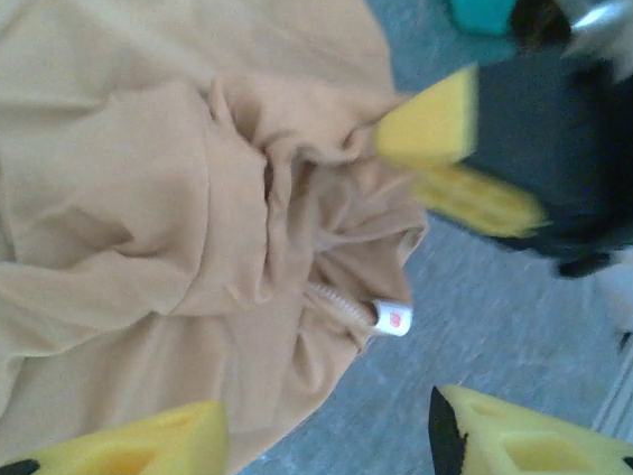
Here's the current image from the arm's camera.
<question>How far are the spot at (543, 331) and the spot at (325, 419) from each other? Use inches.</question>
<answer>11 inches.</answer>
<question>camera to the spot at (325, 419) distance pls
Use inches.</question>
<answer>9 inches.</answer>
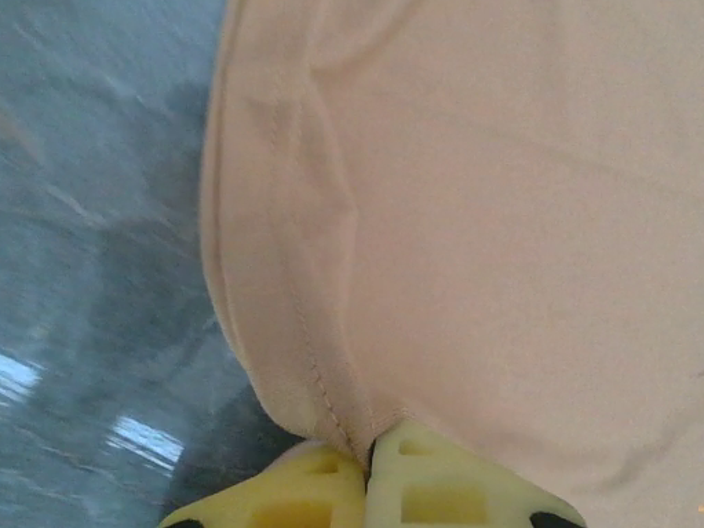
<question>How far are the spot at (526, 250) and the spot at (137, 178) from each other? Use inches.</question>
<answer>5 inches.</answer>
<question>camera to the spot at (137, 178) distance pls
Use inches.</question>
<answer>5 inches.</answer>
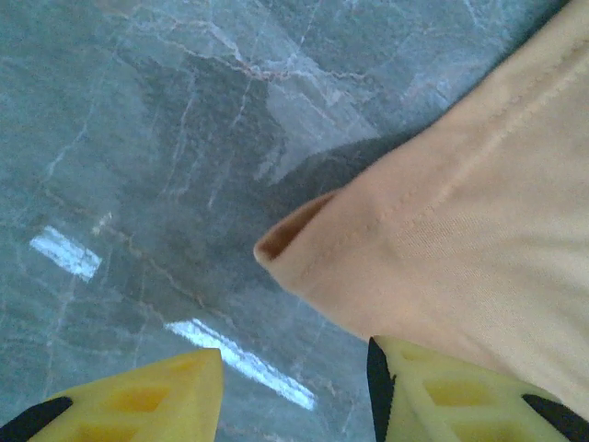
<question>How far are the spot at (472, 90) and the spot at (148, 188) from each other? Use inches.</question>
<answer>4 inches.</answer>
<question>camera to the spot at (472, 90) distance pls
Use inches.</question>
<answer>4 inches.</answer>
